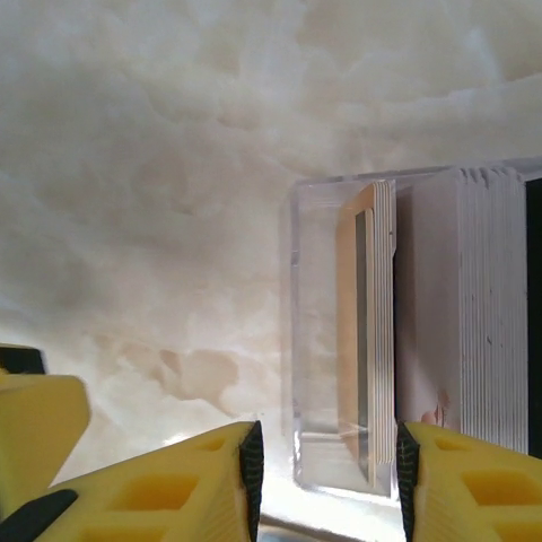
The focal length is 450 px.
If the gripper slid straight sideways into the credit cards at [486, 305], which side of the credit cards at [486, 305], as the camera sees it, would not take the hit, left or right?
right
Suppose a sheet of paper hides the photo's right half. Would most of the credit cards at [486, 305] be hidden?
yes
